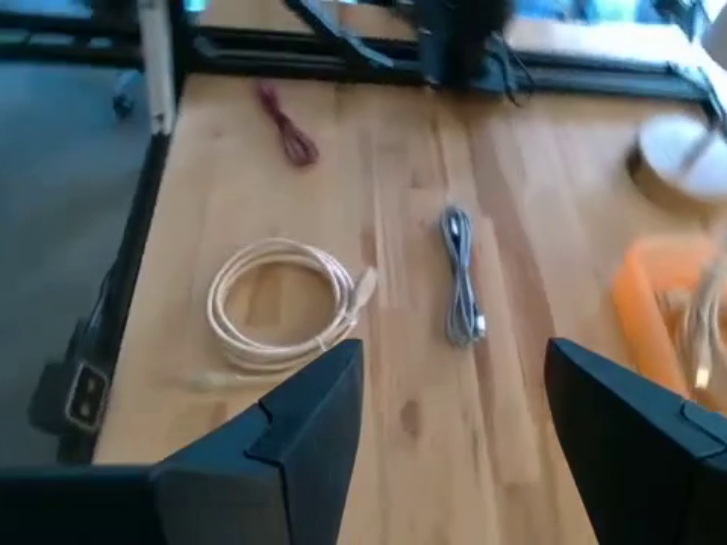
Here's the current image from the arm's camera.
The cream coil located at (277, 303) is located 38.7 cm from the end effector's fingertips.
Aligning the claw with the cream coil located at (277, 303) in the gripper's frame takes 14.2 cm left and 13.6 cm down.
